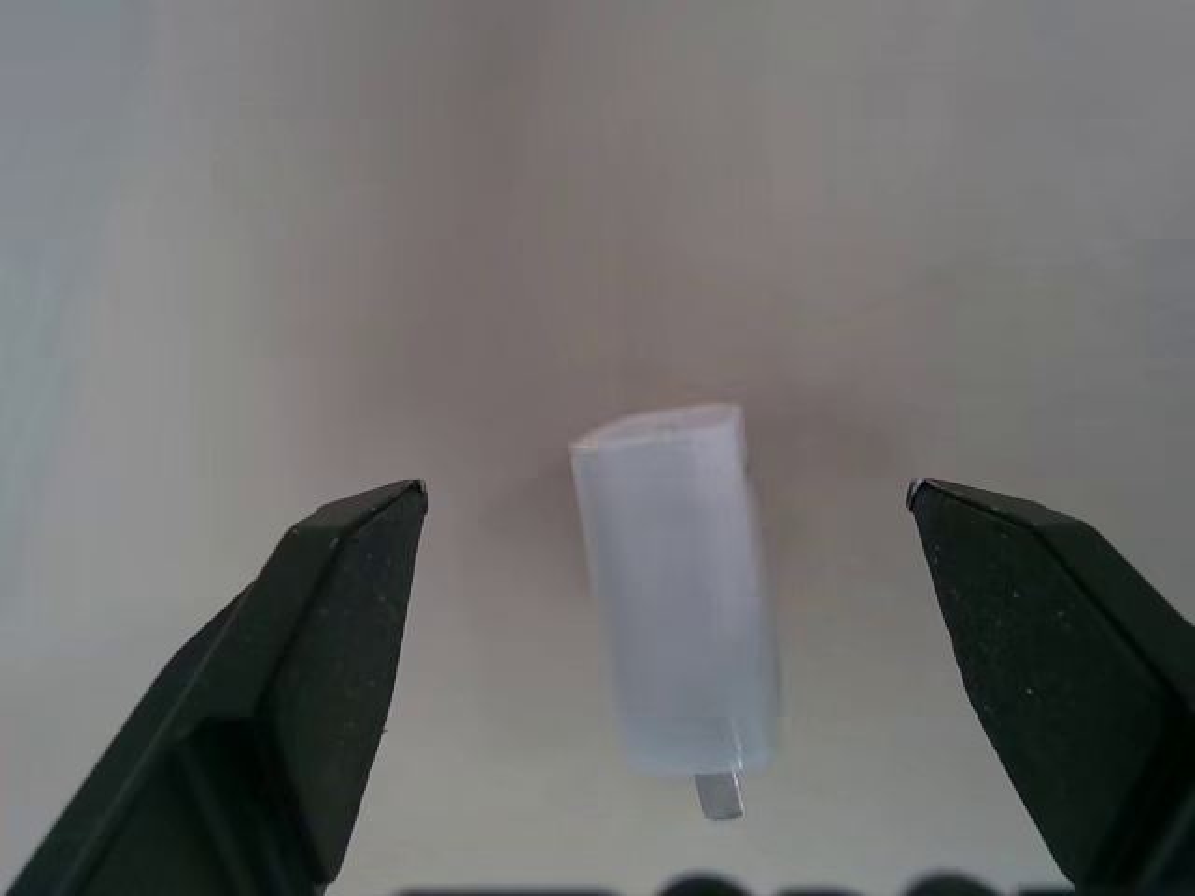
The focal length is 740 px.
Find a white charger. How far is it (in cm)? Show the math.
Pixel: (676, 592)
Endpoints: (605, 628), (766, 604)
Size in pixels = √((766 - 605)² + (628 - 604)²) = 163 px
Physical size ≈ 2.1 cm
Depth = focal length · physical size / size in pixels = 740 · 2.1 / 163 = 9.5 cm
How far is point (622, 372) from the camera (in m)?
0.114
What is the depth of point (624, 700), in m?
0.100
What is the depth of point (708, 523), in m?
0.094
